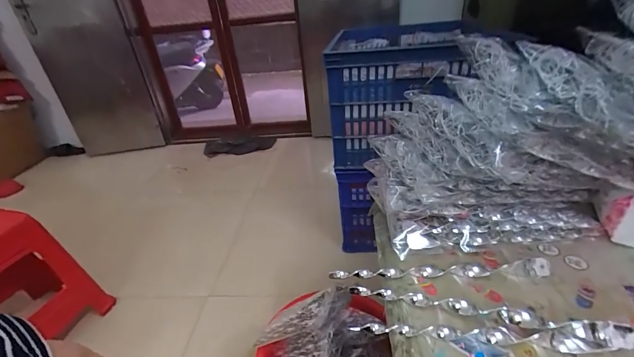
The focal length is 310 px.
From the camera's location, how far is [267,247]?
2238 millimetres

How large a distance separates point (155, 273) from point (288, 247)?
0.93 m

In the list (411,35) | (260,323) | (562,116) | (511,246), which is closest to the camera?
(562,116)

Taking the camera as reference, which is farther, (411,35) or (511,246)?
(411,35)

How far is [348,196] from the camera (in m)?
1.32

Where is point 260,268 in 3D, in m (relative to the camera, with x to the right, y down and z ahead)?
(-0.403, 0.639, 2.228)

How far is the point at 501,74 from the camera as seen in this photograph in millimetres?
415

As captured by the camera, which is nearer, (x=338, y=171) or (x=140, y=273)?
(x=338, y=171)

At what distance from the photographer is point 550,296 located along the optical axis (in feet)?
1.30

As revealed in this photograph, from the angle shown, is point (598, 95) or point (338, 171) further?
point (338, 171)

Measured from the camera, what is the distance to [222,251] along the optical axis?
7.185 feet

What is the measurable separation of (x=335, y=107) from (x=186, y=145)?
6.395 feet

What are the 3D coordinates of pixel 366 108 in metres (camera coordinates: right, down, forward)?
(0.184, -0.258, 1.156)

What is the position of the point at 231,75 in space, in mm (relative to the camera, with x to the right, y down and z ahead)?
(-661, -796, 2431)

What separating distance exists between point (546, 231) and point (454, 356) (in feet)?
0.86

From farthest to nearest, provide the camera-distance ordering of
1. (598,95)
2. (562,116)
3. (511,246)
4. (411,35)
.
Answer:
(411,35)
(511,246)
(562,116)
(598,95)

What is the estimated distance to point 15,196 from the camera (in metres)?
2.16

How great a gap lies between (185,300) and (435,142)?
1307mm

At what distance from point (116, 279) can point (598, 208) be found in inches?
100.51

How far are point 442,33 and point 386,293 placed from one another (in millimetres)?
1948

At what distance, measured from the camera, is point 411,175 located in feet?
1.60

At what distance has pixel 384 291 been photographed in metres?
0.41

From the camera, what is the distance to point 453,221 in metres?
0.48
